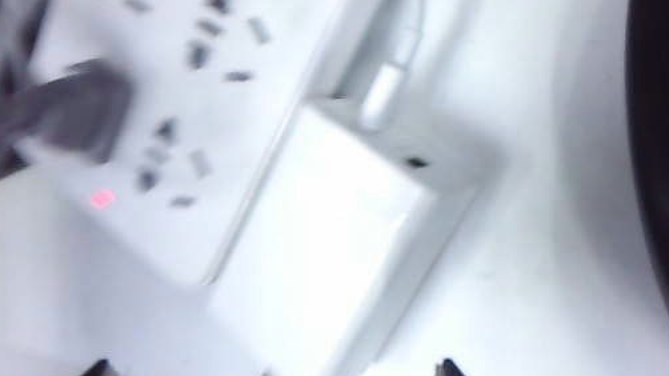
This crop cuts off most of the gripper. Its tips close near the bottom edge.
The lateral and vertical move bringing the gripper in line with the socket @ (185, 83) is 1.4 inches left and 0.1 inches up.
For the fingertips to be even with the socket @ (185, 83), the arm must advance 3.6 inches.
